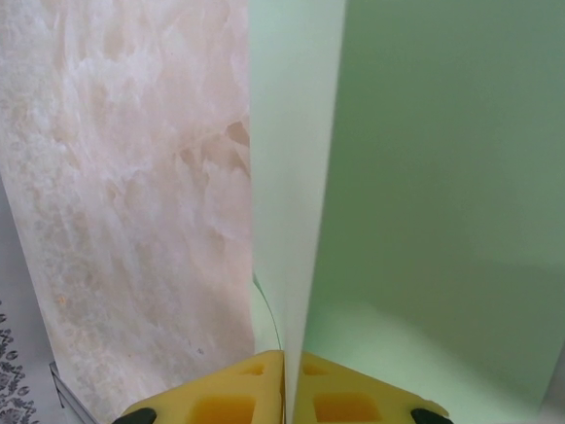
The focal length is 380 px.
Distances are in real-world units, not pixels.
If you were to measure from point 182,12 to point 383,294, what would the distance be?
122mm

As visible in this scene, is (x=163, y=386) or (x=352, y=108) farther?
(x=163, y=386)

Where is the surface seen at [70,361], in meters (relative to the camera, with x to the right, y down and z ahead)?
(-0.250, 0.176, 0.442)

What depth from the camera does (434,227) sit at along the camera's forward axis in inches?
3.48

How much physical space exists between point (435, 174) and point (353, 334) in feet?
0.17

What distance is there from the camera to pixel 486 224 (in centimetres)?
8.1

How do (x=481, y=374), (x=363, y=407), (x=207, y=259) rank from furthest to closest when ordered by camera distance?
(x=207, y=259), (x=481, y=374), (x=363, y=407)

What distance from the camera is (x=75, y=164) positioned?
26.4 centimetres

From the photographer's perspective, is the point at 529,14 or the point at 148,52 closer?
the point at 529,14

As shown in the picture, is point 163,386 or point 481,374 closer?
point 481,374

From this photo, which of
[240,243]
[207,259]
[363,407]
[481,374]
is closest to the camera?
[363,407]

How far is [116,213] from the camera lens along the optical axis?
0.23 m

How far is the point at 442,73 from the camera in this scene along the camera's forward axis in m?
0.08

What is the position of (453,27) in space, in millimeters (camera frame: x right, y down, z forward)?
(34, -37, 76)

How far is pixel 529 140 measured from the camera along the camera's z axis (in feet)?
0.24

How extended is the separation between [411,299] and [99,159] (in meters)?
0.20

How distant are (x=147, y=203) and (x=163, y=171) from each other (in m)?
0.03

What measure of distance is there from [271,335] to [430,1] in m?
0.12

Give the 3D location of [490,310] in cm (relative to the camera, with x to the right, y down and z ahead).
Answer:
(4.7, 2.2, 8.5)

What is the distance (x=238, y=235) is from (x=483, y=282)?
0.09 m

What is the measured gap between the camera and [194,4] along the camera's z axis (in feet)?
0.45

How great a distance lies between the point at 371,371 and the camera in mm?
110

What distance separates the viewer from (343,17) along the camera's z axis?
0.300ft
